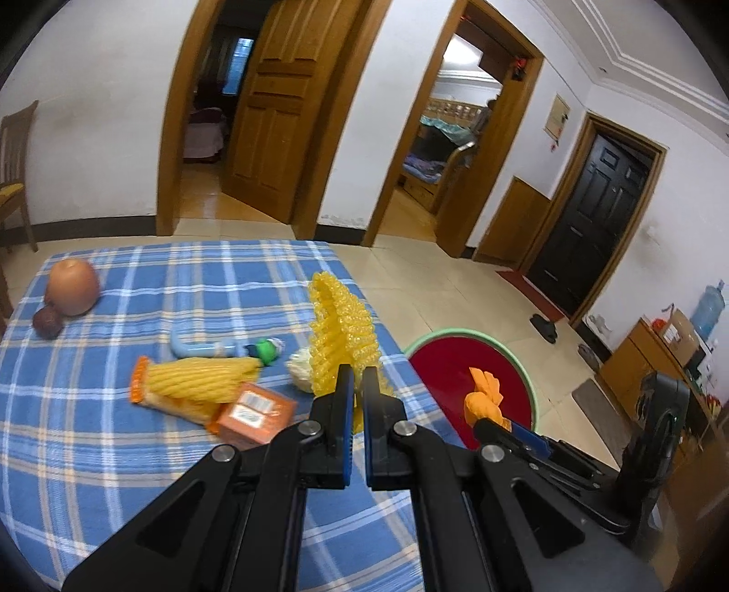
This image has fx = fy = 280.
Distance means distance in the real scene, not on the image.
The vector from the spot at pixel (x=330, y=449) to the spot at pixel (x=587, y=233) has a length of 320.5 centimeters.
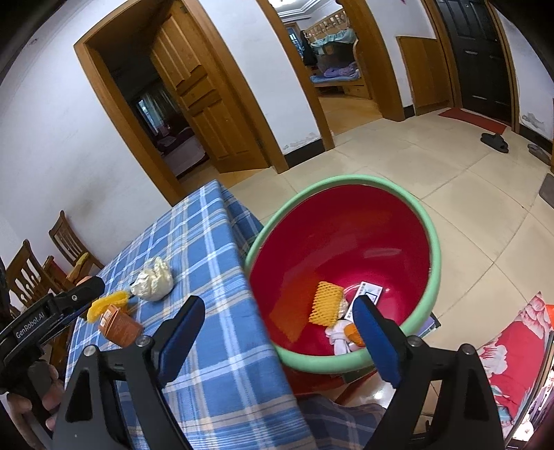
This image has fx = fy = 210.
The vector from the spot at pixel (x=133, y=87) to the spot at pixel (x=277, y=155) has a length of 398.1 centimeters.
